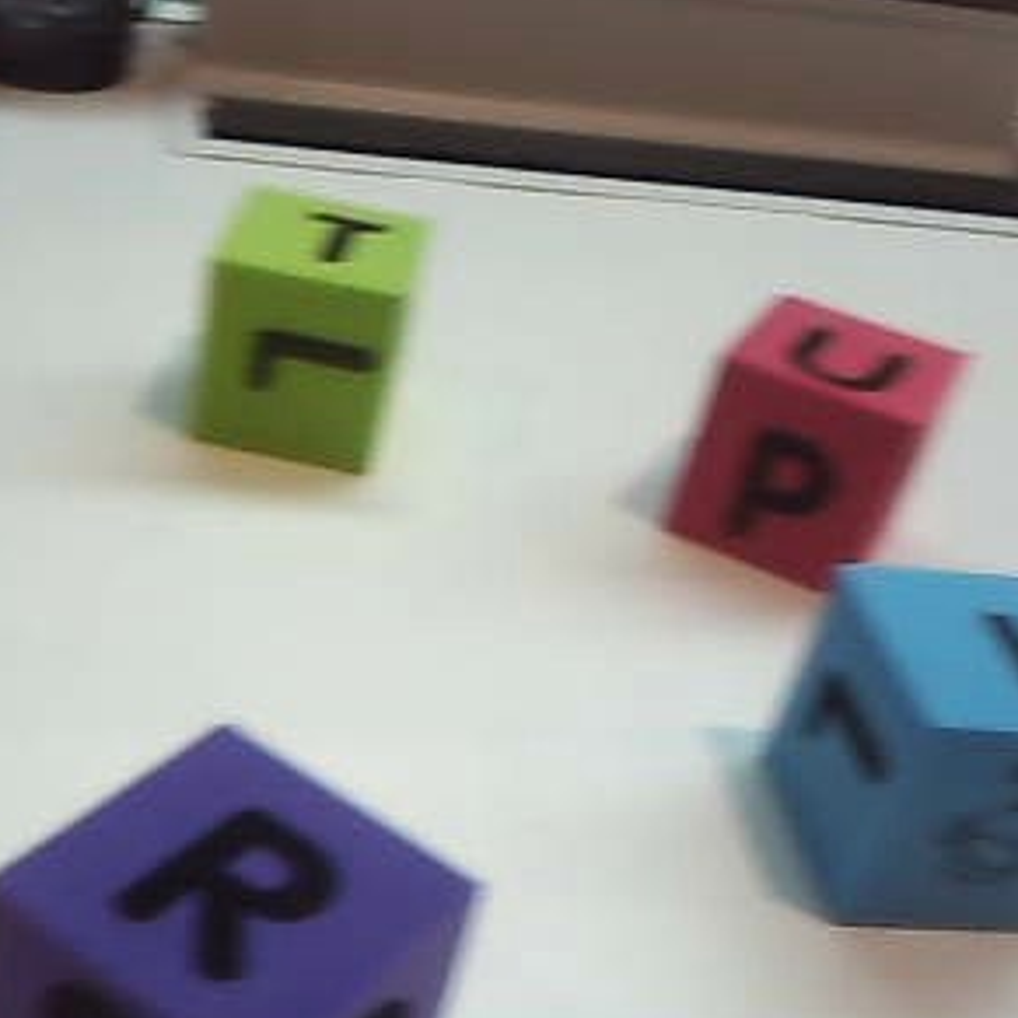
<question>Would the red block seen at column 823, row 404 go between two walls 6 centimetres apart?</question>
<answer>yes</answer>
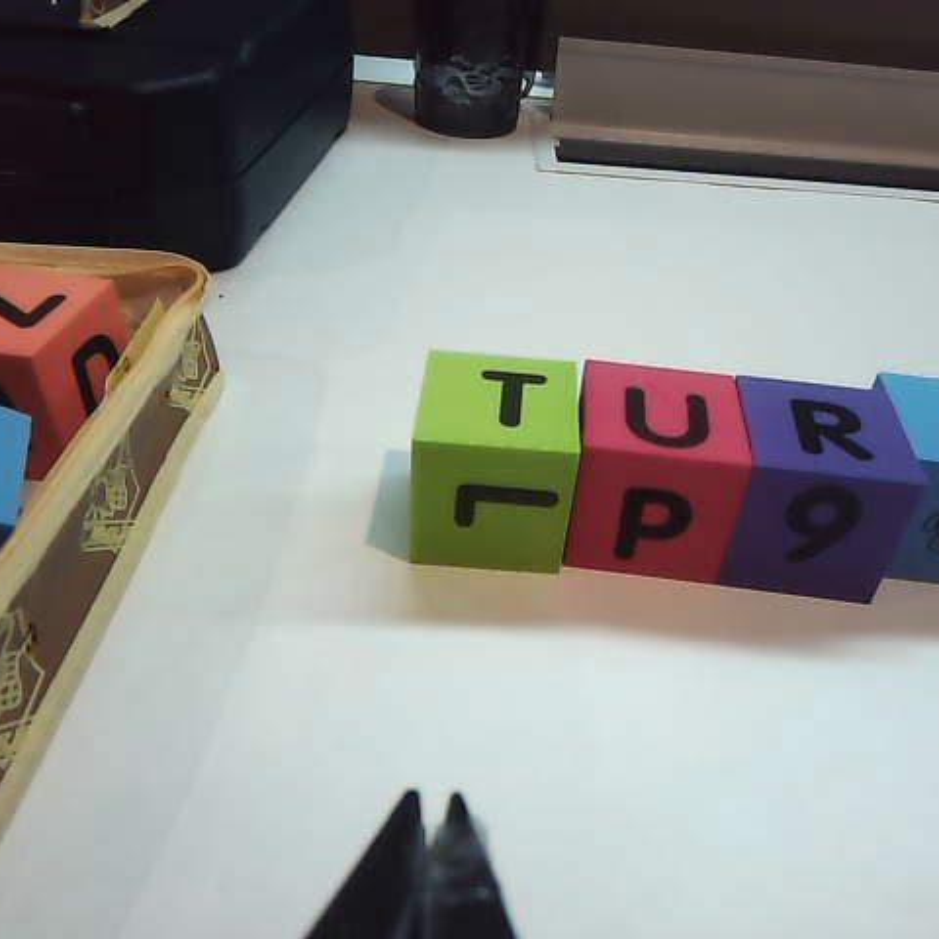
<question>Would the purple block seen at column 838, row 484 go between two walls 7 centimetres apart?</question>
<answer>yes</answer>
